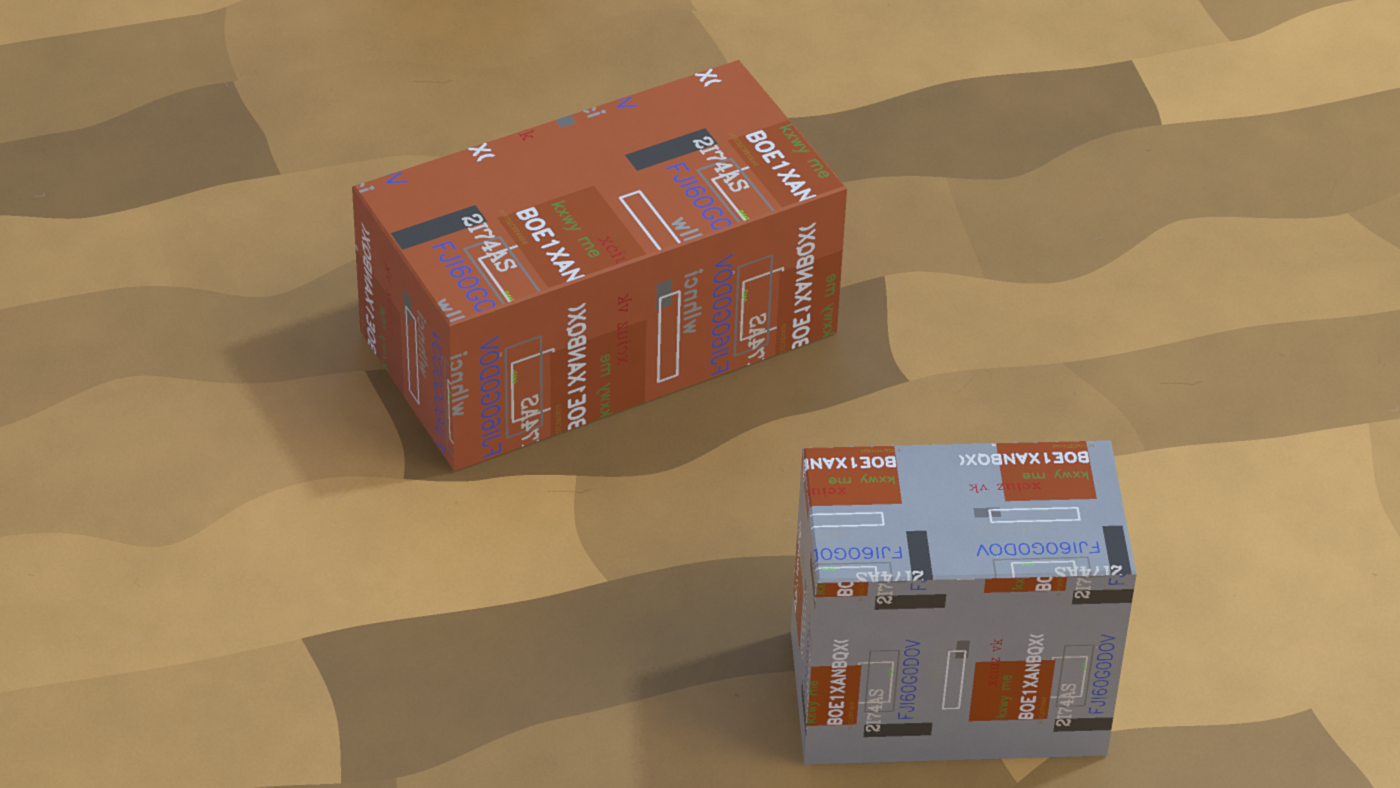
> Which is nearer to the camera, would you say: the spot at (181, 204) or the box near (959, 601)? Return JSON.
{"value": "box near (959, 601)"}
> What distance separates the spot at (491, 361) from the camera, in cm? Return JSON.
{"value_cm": 111.4}
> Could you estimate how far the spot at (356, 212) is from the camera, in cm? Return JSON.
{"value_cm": 114.3}
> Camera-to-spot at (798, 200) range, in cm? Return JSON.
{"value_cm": 113.8}
